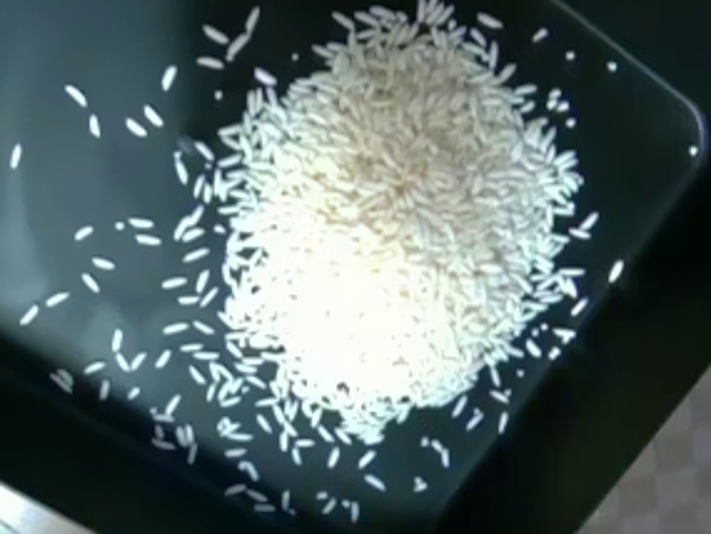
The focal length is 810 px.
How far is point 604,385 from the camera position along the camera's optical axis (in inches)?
9.42

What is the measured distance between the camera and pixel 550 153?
23.3 centimetres

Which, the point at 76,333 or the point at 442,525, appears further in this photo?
the point at 442,525

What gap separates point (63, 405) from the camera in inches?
8.62

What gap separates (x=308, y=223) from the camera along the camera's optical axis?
0.22 metres

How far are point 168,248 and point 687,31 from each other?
0.462ft

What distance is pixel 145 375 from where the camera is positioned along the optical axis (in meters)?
0.22

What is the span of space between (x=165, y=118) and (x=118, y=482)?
0.327 feet

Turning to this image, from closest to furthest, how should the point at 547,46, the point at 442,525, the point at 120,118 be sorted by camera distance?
1. the point at 120,118
2. the point at 547,46
3. the point at 442,525

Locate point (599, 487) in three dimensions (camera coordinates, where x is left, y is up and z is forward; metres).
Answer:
(-0.064, -0.059, 0.227)

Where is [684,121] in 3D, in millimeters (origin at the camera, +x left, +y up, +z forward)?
(-88, 40, 240)

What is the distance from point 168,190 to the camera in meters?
0.21

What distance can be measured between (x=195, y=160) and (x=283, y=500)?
0.10 meters

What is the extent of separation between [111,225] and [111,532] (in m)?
0.08

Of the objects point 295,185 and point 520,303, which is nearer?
point 295,185

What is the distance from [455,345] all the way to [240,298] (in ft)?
0.21

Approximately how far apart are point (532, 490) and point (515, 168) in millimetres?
91

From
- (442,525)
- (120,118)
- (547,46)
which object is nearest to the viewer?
(120,118)

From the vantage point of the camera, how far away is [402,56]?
219mm

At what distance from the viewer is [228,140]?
214mm

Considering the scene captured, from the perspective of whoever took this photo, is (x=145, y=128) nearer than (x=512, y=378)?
Yes

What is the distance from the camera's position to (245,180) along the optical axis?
8.53 inches

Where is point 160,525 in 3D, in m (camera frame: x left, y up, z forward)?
(0.052, -0.069, 0.210)
